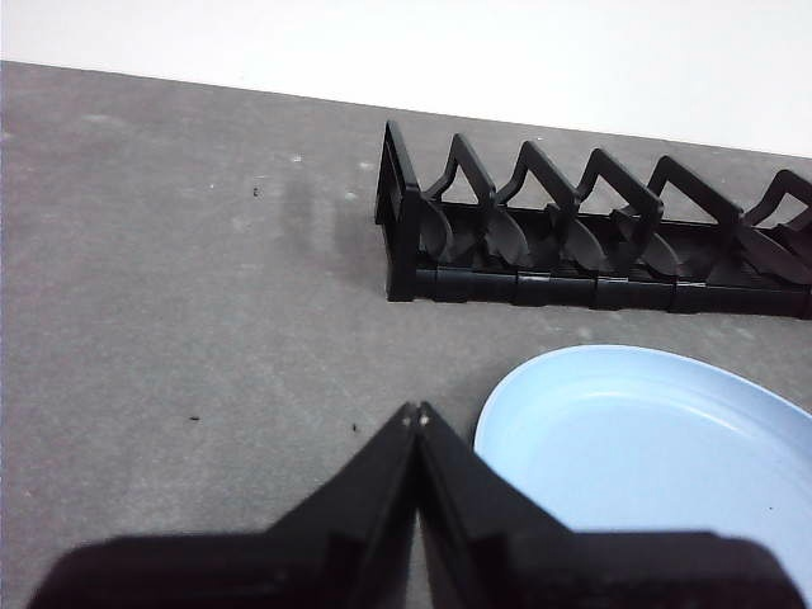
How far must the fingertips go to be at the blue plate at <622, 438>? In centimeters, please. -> Distance is 19.5cm.
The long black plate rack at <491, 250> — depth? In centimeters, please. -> 39.1cm, roughly.
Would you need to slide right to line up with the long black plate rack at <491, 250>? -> yes
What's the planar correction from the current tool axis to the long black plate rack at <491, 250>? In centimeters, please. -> You'd move 5.2cm right and 3.0cm down.
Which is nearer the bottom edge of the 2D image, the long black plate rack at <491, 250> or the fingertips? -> The fingertips are closer to the bottom edge than the long black plate rack at <491, 250>.
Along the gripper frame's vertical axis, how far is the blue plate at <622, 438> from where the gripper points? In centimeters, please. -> It's 9.4cm down in the gripper's frame.
